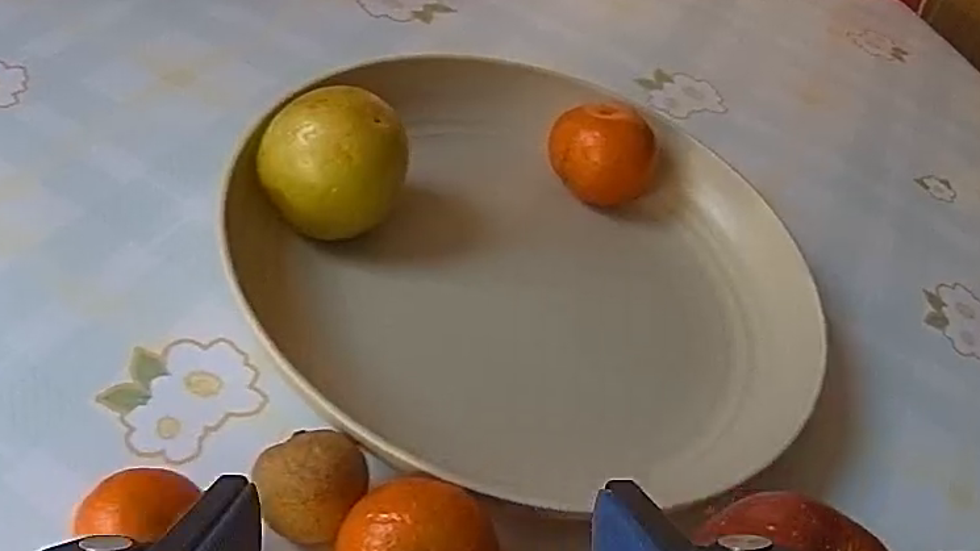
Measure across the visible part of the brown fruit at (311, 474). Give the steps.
Physical span ≈ 2.8 cm
Edges: (276, 532), (338, 433)
Span in the image = √((338 − 276)² + (532 − 433)²) = 117 px
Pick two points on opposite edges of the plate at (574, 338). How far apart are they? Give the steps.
Physical span ≈ 19.3 cm
Edges: (220, 194), (825, 373)
Span in the image = √((825 − 220)² + (373 − 194)²) = 631 px
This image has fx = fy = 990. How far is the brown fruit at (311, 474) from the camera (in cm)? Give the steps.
Depth = focal length × physical span / span in the image = 990 × 2.8 / 117 = 23.7 cm
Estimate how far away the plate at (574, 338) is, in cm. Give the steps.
Depth = focal length × physical span / span in the image = 990 × 19.3 / 631 = 30.3 cm
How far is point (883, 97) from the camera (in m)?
0.494
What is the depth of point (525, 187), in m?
0.354
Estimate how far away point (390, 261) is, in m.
0.312
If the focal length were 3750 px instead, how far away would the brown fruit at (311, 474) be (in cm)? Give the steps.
Depth = focal length × physical span / span in the image = 3750 × 2.8 / 117 = 89.7 cm
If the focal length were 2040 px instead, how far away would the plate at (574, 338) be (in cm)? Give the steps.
Depth = focal length × physical span / span in the image = 2040 × 19.3 / 631 = 62.4 cm
